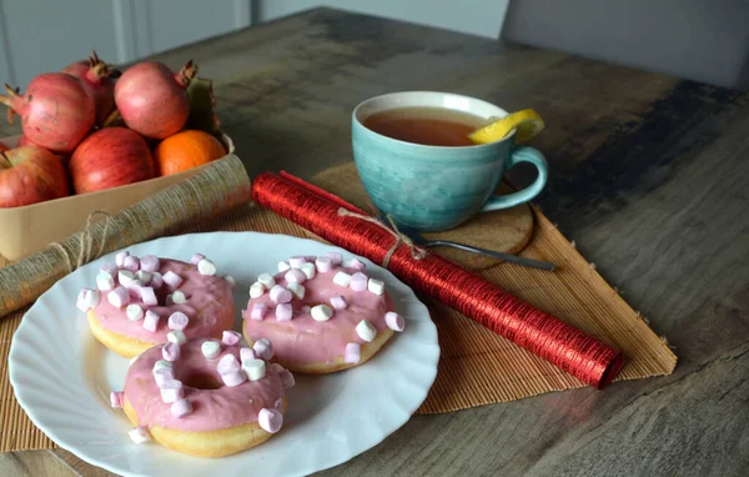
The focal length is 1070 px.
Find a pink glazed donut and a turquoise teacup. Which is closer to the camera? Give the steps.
Pink glazed donut: at (205, 396), depth ≈ 57.9 cm
Turquoise teacup: at (437, 169), depth ≈ 74.7 cm
Comparison: 57.9 < 74.7
Closer to the camera: pink glazed donut
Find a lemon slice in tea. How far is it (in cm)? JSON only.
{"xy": [507, 125], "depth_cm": 75.9}
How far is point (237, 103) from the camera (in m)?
0.995
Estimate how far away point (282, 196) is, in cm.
78.4
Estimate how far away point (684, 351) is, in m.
0.680
